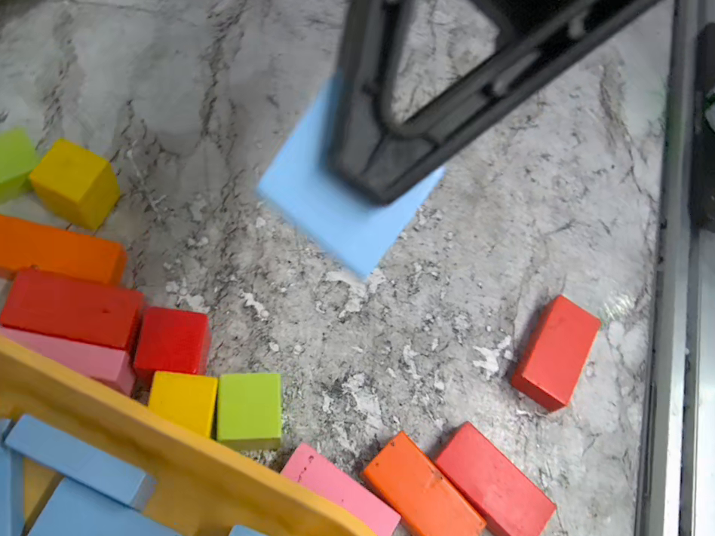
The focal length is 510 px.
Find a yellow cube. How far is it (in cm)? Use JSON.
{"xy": [75, 182], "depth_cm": 26.0}
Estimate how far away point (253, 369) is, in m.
0.270
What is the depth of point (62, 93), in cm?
31.1
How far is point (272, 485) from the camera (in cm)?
18.9
